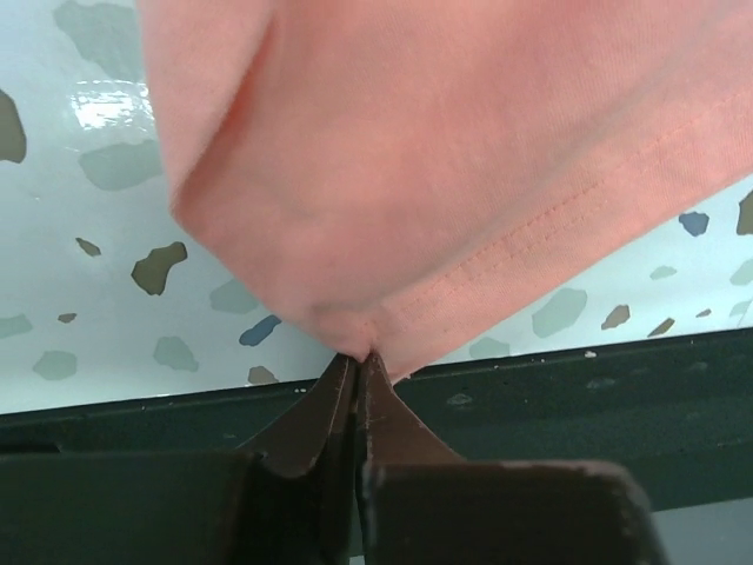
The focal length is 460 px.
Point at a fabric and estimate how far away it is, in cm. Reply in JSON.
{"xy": [401, 167], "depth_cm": 11.3}
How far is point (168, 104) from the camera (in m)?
0.10
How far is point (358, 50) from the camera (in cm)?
9.6
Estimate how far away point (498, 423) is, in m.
0.17
